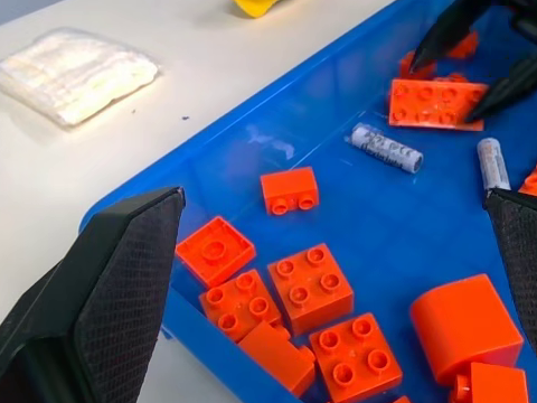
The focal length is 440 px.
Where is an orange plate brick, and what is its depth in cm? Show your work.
Position in the image: (464, 324)
Endpoints: (423, 346), (506, 313)
Size in the image = √((506 − 423)² + (346 − 313)²) = 89 px
Physical size ≈ 3.4 cm
Depth = focal length × physical size / size in the image = 440 × 3.4 / 89 = 16.8 cm
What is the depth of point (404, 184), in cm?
26.0
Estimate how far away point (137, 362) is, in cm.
7.3
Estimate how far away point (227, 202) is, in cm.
24.4
